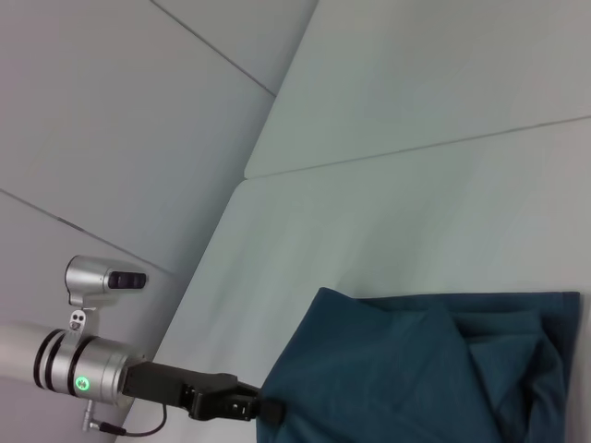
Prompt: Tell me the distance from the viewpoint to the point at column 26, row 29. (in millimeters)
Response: 875 millimeters.

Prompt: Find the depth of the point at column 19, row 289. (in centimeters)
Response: 88.2 centimeters.

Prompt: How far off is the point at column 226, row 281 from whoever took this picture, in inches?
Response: 34.1 inches.

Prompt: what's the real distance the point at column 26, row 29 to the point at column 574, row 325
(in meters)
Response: 0.866 meters.

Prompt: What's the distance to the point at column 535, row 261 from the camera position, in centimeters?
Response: 45.9 centimeters.

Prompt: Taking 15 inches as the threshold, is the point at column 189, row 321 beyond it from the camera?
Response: Yes.

